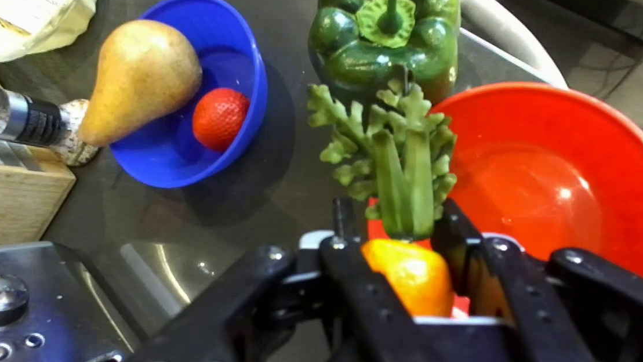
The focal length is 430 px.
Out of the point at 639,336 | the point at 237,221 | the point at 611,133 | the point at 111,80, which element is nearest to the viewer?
the point at 639,336

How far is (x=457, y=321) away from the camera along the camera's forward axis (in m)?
0.098

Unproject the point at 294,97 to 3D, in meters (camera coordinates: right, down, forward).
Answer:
(-0.020, -0.061, 0.311)

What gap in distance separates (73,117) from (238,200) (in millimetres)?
171

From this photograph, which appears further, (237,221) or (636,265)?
(237,221)

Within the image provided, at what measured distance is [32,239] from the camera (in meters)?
0.389

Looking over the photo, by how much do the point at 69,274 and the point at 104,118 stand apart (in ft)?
0.424

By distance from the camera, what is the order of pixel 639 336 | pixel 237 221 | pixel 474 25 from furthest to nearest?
1. pixel 474 25
2. pixel 237 221
3. pixel 639 336

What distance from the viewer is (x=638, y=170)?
0.196 meters

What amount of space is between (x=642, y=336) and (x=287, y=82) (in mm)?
260

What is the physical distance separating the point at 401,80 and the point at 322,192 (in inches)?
5.16

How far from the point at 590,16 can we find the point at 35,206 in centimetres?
114.6

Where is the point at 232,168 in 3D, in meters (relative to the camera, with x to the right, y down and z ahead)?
(-0.069, -0.010, 0.326)

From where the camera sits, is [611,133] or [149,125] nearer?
[611,133]

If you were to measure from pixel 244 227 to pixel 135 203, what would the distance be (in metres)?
0.112

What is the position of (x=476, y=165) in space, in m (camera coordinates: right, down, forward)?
(0.088, -0.009, 0.243)

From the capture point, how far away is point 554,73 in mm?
322

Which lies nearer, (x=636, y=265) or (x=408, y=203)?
(x=408, y=203)

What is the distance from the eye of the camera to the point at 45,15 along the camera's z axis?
418 millimetres

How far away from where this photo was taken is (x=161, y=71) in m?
0.288

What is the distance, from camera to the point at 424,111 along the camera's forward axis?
16.4cm

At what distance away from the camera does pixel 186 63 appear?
300mm

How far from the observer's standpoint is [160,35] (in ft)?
0.956
